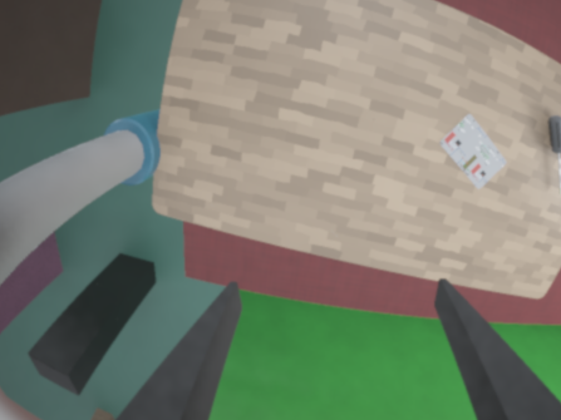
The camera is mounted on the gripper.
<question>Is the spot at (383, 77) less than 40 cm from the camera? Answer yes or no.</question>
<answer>yes</answer>
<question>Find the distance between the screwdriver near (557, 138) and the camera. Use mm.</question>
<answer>approx. 287 mm</answer>
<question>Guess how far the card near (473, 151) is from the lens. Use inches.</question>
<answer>approx. 13 in</answer>
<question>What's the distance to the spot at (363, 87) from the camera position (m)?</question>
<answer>approx. 0.33 m</answer>
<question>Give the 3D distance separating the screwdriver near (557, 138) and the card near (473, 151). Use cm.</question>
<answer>approx. 12 cm</answer>
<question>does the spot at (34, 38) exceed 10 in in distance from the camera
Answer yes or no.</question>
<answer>yes</answer>
